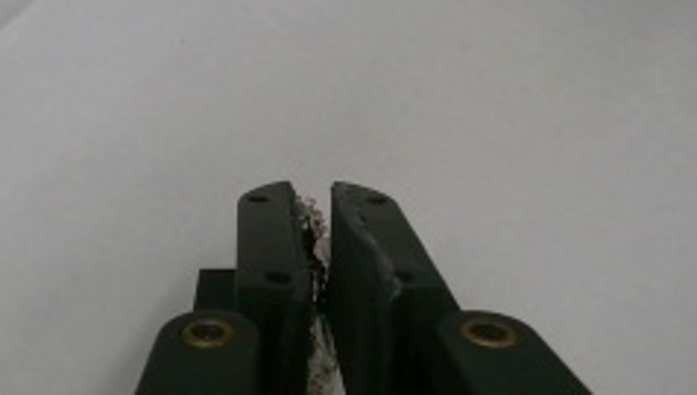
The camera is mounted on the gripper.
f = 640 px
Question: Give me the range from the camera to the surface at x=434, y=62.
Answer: about 17.7 cm

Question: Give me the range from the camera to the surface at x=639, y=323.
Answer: about 14.3 cm

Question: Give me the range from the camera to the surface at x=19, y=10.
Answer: about 16.9 cm

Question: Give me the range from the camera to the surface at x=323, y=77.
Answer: about 16.9 cm

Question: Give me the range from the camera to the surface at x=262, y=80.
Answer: about 16.6 cm

